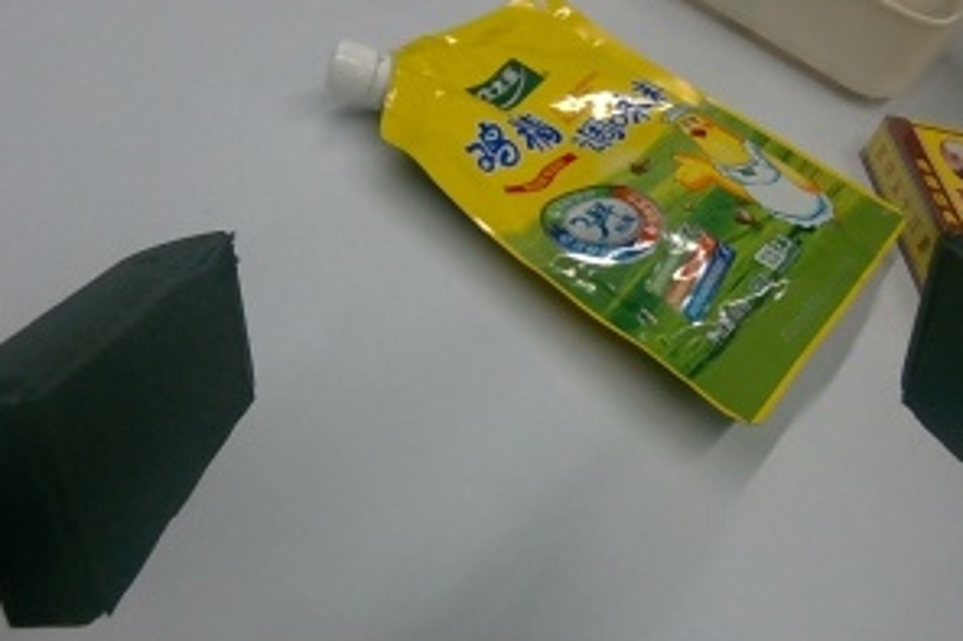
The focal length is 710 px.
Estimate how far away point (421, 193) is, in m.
0.25
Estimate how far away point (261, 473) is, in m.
0.17
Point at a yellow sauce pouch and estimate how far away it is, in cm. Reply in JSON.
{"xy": [707, 239], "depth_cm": 23.5}
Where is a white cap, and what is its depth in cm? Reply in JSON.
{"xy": [359, 69], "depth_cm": 25.2}
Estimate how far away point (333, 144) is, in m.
0.26
